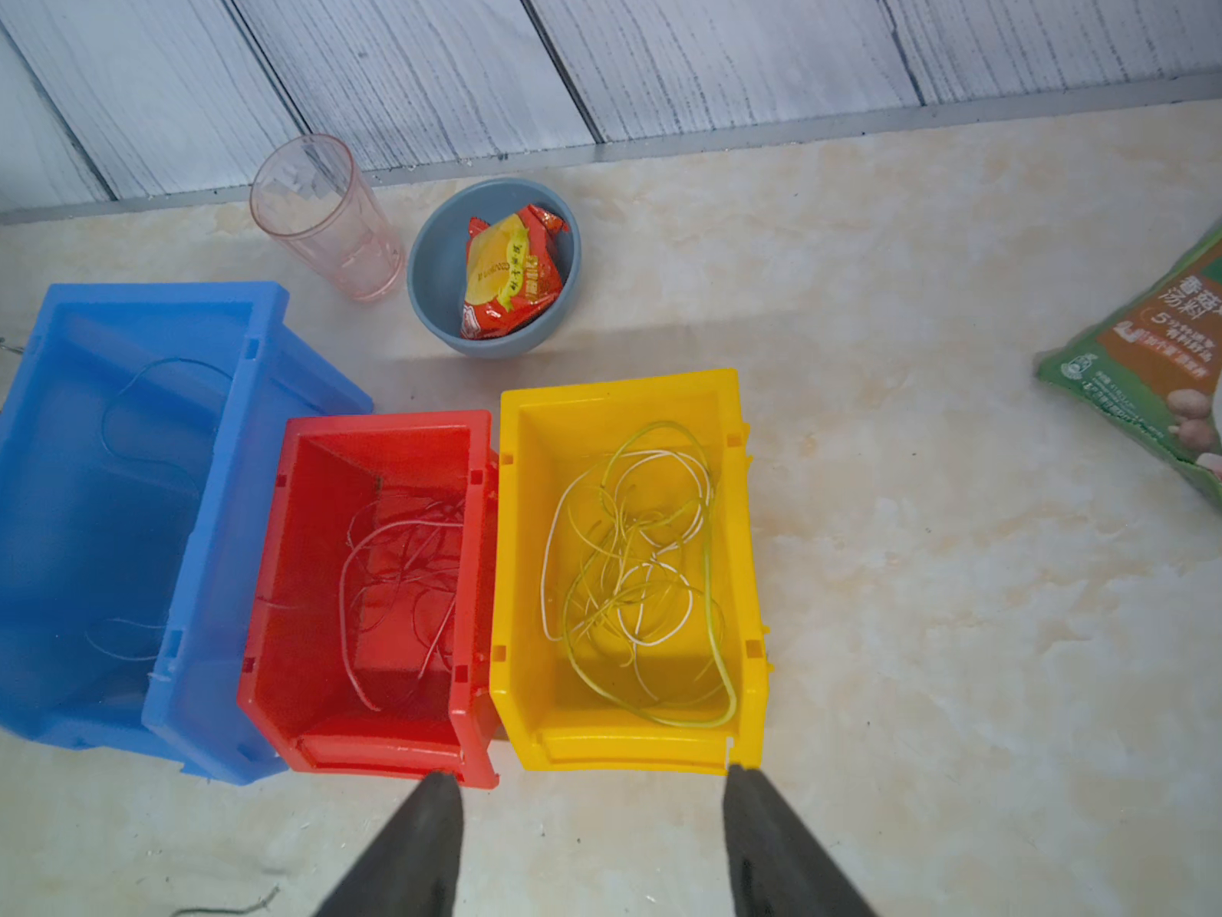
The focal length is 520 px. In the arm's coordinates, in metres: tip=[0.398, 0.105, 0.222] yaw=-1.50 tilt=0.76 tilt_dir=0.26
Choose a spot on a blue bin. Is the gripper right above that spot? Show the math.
Blue bin: pixel (80, 634)
Going straight down, the gripper lands at: (659, 690)
Gap right in the image ~ -0.339 m
Gap up in the image ~ 0.026 m
Image right, in the arm's axes = (cos(yaw), sin(yaw)) = (cos(-1.50), sin(-1.50)) = (0.071, -0.997)
Image up, in the arm's axes = (-sin(yaw), cos(yaw)) = (0.997, 0.071)
Move = gap right * image right + gap up * image up = -0.339 * (0.071, -0.997) + 0.026 * (0.997, 0.071) = (0.002, 0.340) m
New position = tip + move = (0.398, 0.105) + (0.002, 0.340) = (0.400, 0.445) m
Distance to move = sqrt(0.002**2 + 0.340**2) = 0.340 m
Lined up (within 0.02 m)? 0.340 >= 0.02, so no
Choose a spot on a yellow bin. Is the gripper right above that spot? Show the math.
Yellow bin: pixel (566, 426)
Going straight down, the gripper lands at: (659, 690)
Gap right in the image ~ -0.043 m
Gap up in the image ~ 0.127 m
Image right, in the arm's axes = (cos(yaw), sin(yaw)) = (cos(-1.50), sin(-1.50)) = (0.071, -0.997)
Image up, in the arm's axes = (-sin(yaw), cos(yaw)) = (0.997, 0.071)
Move = gap right * image right + gap up * image up = -0.043 * (0.071, -0.997) + 0.127 * (0.997, 0.071) = (0.124, 0.052) m
New position = tip + move = (0.398, 0.105) + (0.124, 0.052) = (0.522, 0.157) m
Distance to move = sqrt(0.124**2 + 0.052**2) = 0.134 m
Lined up (within 0.02 m)? 0.134 >= 0.02, so no
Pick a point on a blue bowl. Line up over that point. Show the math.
Blue bowl: pixel (494, 199)
Going straight down, the gripper lands at: (659, 690)
Gap right in the image ~ -0.103 m
Gap up in the image ~ 0.293 m
Image right, in the arm's axes = (cos(yaw), sin(yaw)) = (cos(-1.50), sin(-1.50)) = (0.071, -0.997)
Image up, in the arm's axes = (-sin(yaw), cos(yaw)) = (0.997, 0.071)
Move = gap right * image right + gap up * image up = -0.103 * (0.071, -0.997) + 0.293 * (0.997, 0.071) = (0.285, 0.123) m
New position = tip + move = (0.398, 0.105) + (0.285, 0.123) = (0.683, 0.228) m
Distance to move = sqrt(0.285**2 + 0.123**2) = 0.310 m
Already lined up (within 0.02 m)? 0.310 >= 0.02, so no
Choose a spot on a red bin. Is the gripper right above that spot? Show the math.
Red bin: pixel (367, 697)
Going straight down, the gripper lands at: (659, 690)
Gap right in the image ~ -0.177 m
Gap up in the image ~ -0.008 m
Image right, in the arm's axes = (cos(yaw), sin(yaw)) = (cos(-1.50), sin(-1.50)) = (0.071, -0.997)
Image up, in the arm's axes = (-sin(yaw), cos(yaw)) = (0.997, 0.071)
Move = gap right * image right + gap up * image up = -0.177 * (0.071, -0.997) + (-0.008) * (0.997, 0.071) = (-0.021, 0.176) m
New position = tip + move = (0.398, 0.105) + (-0.021, 0.176) = (0.377, 0.281) m
Distance to move = sqrt((-0.021)**2 + 0.176**2) = 0.177 m
Lined up (within 0.02 m)? 0.177 >= 0.02, so no
